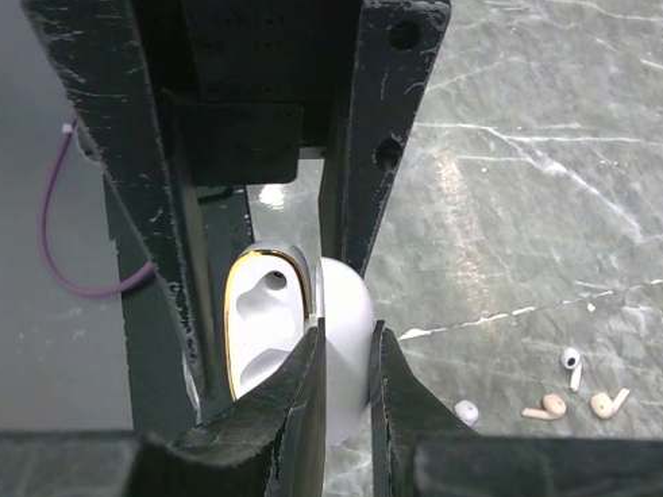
(1) Compare the depth of the open charging case at <265, 326> and the earbuds at <546, 411>; which is closer to the camera?
Solution: The open charging case
(2) Could you tell me how far apart the open charging case at <265, 326> and the earbuds at <546, 411> really are in inches? Round it.
Solution: 12 inches
(3) From the surface at <490, 250>, how far is the surface at <446, 397> in inches? Round it.
Solution: 5 inches
(4) What is the depth value of the surface at <446, 397> in inches? Round it.
Solution: 16 inches
(5) Is the surface at <615, 60> more remote from the camera than the surface at <393, 43>? Return a boolean.
Solution: True
(6) Let me know the depth of the surface at <494, 128>. [inches] Round it.
Solution: 18 inches
